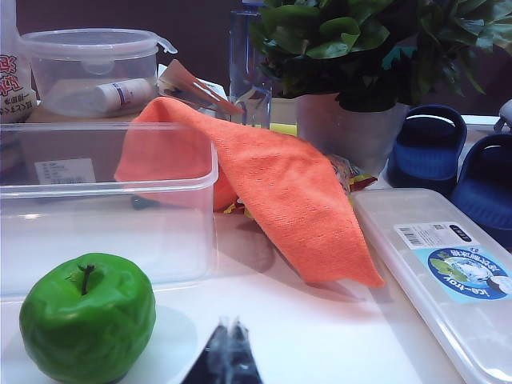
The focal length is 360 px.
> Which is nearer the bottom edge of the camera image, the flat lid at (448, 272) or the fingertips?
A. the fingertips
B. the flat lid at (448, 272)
A
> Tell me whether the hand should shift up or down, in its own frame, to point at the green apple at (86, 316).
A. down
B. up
A
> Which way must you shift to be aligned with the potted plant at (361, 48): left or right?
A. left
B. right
B
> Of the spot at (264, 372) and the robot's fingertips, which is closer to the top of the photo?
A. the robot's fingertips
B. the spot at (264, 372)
A
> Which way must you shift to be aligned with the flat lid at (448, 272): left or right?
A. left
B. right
B
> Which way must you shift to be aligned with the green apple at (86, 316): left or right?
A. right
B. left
B
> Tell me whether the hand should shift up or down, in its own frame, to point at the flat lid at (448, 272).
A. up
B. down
B
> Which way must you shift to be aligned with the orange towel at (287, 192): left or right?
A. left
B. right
B
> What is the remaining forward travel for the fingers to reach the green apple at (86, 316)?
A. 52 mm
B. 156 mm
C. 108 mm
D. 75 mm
D
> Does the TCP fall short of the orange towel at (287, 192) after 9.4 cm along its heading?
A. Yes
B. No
A
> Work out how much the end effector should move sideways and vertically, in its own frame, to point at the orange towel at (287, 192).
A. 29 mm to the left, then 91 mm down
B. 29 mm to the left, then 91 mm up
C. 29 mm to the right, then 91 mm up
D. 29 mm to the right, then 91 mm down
D
